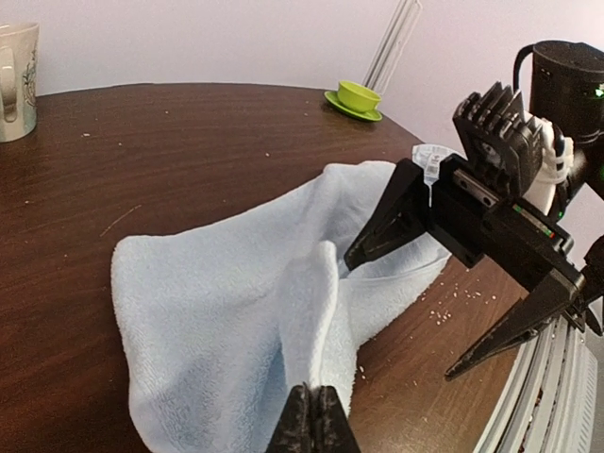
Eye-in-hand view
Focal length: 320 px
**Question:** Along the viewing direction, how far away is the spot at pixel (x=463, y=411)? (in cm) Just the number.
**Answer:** 22.9

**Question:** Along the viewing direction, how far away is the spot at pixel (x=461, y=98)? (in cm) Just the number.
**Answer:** 72.7

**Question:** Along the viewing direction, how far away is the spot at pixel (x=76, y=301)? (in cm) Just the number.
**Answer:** 18.6

